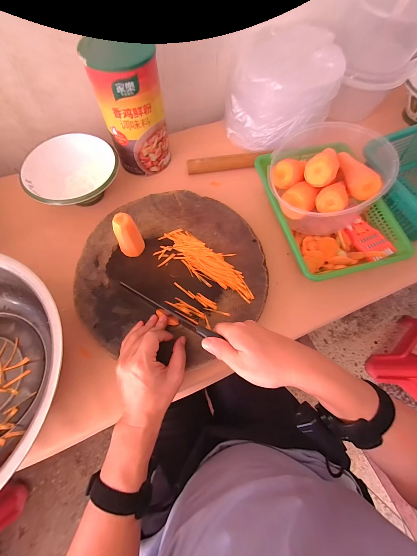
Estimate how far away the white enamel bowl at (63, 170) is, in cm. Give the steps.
Edges: (20, 170), (118, 169)
Real size ~ 21.3 cm
Size in pixels = sqrt((118 - 20)**2 + (170 - 169)**2) = 98 px
Focal length ~ 230 px
Depth = focal length * real size / size in pixels = 230 * 21.3 / 98 = 50.0 cm
